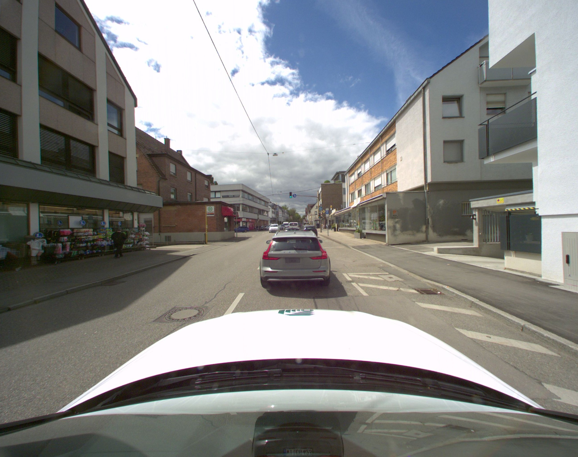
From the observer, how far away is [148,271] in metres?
8.81

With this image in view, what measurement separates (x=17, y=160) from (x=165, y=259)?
20.3 ft

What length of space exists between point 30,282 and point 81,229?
5.14m

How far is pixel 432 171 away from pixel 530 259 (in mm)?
9052

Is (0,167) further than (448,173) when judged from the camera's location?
No

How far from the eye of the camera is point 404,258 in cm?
944

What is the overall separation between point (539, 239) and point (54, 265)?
16.3m

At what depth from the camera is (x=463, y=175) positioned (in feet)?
43.9

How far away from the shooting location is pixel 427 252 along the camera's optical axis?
413 inches

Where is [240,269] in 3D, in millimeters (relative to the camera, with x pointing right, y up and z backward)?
(-1970, -1575, -8151)

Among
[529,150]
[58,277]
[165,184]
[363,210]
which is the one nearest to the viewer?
[529,150]

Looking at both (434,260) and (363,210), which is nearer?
(434,260)

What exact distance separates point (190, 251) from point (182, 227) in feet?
33.9

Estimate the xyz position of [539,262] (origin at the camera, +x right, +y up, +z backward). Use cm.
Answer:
(627, -90, -551)

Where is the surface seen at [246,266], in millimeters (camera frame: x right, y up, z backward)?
(-1895, -1570, -8774)

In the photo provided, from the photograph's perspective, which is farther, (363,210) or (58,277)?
(363,210)

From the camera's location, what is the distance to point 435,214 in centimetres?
1395

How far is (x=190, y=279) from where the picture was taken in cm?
682

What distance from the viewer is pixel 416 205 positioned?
13978 mm

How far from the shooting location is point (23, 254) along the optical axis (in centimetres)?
792

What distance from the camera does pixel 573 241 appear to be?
4554 mm

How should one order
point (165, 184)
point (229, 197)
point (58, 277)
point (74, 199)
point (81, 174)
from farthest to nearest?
point (229, 197) > point (165, 184) > point (81, 174) > point (74, 199) > point (58, 277)

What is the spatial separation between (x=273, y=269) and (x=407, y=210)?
12.1 meters
